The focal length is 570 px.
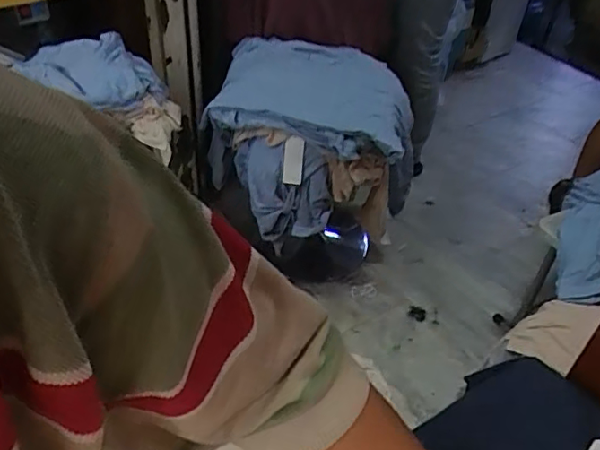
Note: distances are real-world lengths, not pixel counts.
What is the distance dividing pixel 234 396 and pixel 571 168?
213.7 cm

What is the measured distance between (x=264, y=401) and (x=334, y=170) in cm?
114.5

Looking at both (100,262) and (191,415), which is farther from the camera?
(191,415)

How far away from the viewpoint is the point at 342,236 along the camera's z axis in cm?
190.5

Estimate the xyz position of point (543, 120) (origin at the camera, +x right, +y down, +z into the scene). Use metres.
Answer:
(1.075, -0.461, 2.540)

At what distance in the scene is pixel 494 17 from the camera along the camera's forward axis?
7.618ft

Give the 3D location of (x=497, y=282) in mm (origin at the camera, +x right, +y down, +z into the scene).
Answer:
(631, 185, 1839)

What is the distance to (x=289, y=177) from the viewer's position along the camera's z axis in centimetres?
144.6

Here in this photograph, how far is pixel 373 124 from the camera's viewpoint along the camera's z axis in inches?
54.64

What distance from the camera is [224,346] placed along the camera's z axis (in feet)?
0.812

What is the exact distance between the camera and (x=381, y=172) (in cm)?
139.2

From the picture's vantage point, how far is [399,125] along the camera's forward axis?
143.9cm

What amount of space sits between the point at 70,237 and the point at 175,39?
1.600 m

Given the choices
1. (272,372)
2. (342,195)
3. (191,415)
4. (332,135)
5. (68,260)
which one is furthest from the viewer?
(342,195)

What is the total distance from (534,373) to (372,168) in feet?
3.089

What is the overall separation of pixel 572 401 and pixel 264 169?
1.085 meters

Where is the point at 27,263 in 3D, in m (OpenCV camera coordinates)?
(-0.069, 0.010, 0.143)

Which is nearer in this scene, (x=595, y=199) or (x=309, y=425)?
(x=309, y=425)

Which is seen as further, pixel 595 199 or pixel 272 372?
pixel 595 199

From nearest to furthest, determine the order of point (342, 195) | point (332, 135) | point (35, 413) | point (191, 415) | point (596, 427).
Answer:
1. point (35, 413)
2. point (191, 415)
3. point (596, 427)
4. point (332, 135)
5. point (342, 195)

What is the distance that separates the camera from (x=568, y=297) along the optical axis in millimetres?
1298

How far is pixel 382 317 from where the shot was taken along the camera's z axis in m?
1.608

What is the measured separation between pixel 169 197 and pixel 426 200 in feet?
6.650
